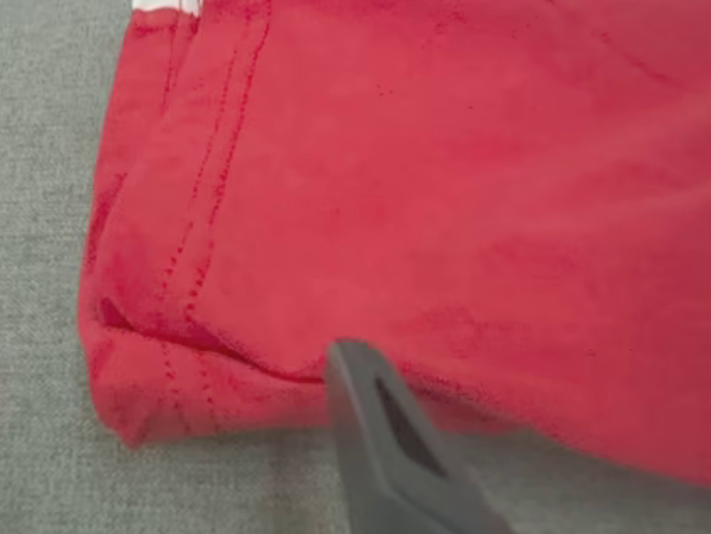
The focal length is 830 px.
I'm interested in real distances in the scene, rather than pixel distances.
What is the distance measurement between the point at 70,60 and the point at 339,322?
11.9 centimetres

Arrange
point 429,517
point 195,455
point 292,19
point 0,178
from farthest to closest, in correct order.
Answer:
1. point 292,19
2. point 0,178
3. point 195,455
4. point 429,517

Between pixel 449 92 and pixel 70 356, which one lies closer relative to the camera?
pixel 70 356

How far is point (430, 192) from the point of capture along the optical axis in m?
0.19

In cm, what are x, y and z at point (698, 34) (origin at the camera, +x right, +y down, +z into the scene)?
(8.0, -5.5, 22.4)

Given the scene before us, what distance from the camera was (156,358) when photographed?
13.8cm

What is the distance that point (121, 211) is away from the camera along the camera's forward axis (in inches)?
6.33

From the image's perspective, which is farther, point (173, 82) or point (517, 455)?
point (173, 82)

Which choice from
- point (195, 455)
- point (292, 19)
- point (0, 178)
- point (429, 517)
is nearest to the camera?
point (429, 517)

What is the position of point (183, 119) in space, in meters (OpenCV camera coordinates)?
(-0.039, -0.034, 0.189)

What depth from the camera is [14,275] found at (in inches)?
6.43

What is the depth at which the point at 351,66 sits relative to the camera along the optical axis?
8.28 inches

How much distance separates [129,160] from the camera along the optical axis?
0.594 ft

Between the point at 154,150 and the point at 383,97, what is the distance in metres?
0.06

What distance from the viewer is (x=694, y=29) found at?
225mm

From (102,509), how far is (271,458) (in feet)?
0.10

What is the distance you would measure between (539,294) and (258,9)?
109 mm

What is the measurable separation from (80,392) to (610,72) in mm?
146

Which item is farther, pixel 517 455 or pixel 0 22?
pixel 0 22

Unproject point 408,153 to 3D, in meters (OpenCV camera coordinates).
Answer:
(0.011, -0.025, 0.193)

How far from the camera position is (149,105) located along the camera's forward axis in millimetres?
197

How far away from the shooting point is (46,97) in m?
0.20
